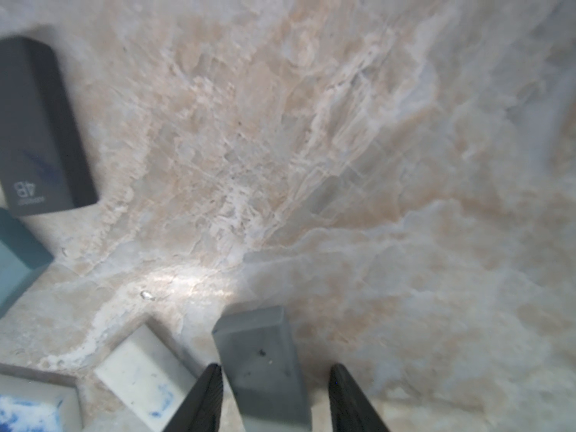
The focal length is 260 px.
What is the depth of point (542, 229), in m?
0.07
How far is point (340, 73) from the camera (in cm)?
7.1
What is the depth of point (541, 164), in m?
0.07
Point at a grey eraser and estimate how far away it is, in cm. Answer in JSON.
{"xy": [252, 336], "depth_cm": 8.4}
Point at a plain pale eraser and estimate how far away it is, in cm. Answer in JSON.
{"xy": [141, 371], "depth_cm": 9.5}
